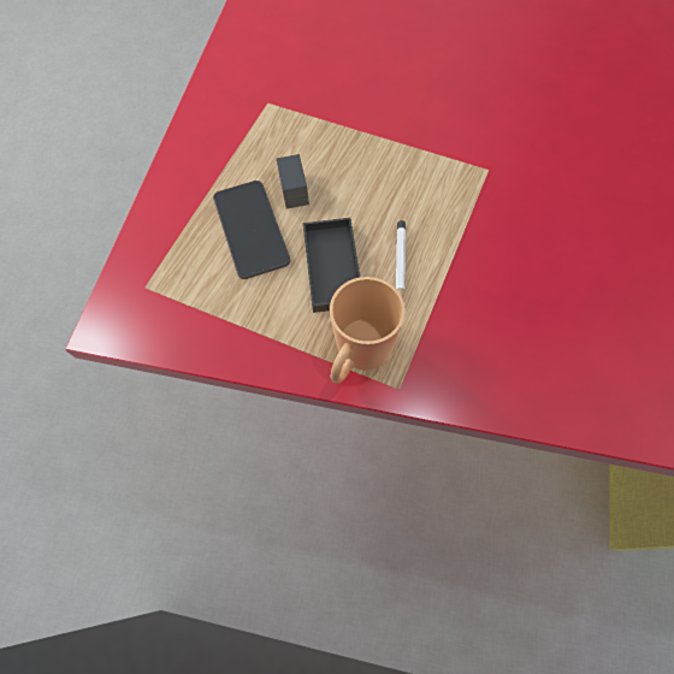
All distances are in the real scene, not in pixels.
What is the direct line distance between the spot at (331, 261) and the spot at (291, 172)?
About 13 centimetres
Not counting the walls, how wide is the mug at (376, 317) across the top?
About 7 centimetres
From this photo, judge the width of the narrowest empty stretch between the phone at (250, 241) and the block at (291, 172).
About 2 centimetres
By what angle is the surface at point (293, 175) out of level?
About 0 degrees
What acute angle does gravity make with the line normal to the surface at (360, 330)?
About 0 degrees
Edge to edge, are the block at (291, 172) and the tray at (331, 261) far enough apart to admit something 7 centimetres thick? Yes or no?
No
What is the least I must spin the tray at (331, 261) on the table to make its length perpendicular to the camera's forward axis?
About 83 degrees
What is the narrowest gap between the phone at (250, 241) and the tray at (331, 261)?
About 2 centimetres
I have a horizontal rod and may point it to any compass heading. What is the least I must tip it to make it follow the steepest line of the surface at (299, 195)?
About 90 degrees
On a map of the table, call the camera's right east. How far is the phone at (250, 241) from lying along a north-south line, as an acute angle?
About 16 degrees
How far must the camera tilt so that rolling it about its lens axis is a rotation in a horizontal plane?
About 24 degrees
